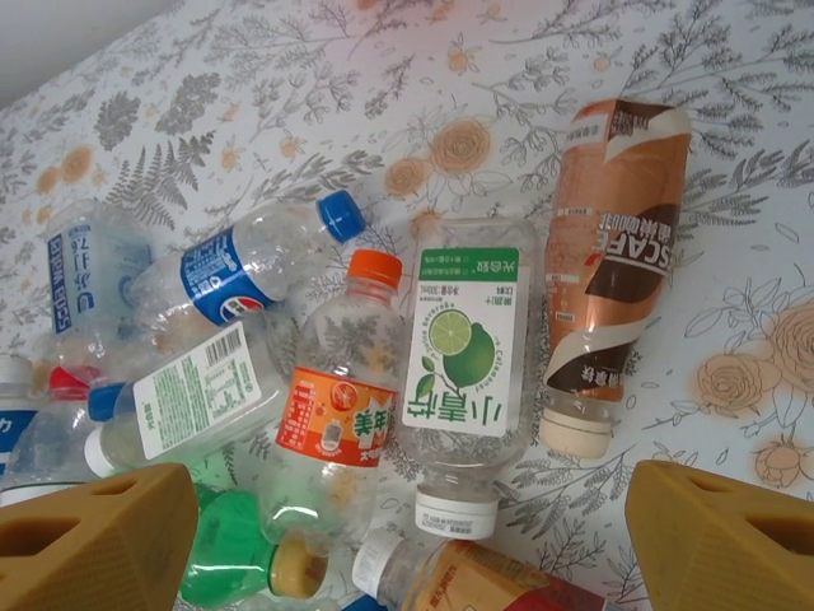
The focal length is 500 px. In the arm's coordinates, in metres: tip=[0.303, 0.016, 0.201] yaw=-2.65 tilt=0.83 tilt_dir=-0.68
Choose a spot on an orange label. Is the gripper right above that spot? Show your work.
Orange label: pixel (337, 416)
Going straight down, the gripper lands at: (552, 463)
Offset right in the picture ≈ -0.094 m
Offset up in the picture ≈ 0.024 m
Picture right, in the arm's axes = (cos(yaw), sin(yaw)) = (cos(-2.65), sin(-2.65)) = (-0.882, -0.472)
Picture up, in the arm's axes = (-sin(yaw), cos(yaw)) = (0.472, -0.882)
Move = offset right × picture right + offset up × picture up = -0.094 × (-0.882, -0.472) + 0.024 × (0.472, -0.882) = (0.094, 0.023) m
New position = tip + move = (0.303, 0.016) + (0.094, 0.023) = (0.397, 0.039) m
Length of the move = √(0.094² + 0.023²) = 0.097 m
Lined up (within 0.02 m)? 0.097 ≥ 0.02, so no
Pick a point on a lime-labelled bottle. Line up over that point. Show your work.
Lime-labelled bottle: pixel (464, 414)
Going straight down, the gripper lands at: (552, 463)
Offset right in the picture ≈ -0.032 m
Offset up in the picture ≈ 0.024 m
Picture right, in the arm's axes = (cos(yaw), sin(yaw)) = (cos(-2.65), sin(-2.65)) = (-0.882, -0.472)
Picture up, in the arm's axes = (-sin(yaw), cos(yaw)) = (0.472, -0.882)
Move = offset right × picture right + offset up × picture up = -0.032 × (-0.882, -0.472) + 0.024 × (0.472, -0.882) = (0.040, -0.006) m
New position = tip + move = (0.303, 0.016) + (0.040, -0.006) = (0.343, 0.010) m
Length of the move = √(0.040² + (-0.006)²) = 0.040 m
Lined up before the move (within 0.02 m)? 0.040 ≥ 0.02, so no
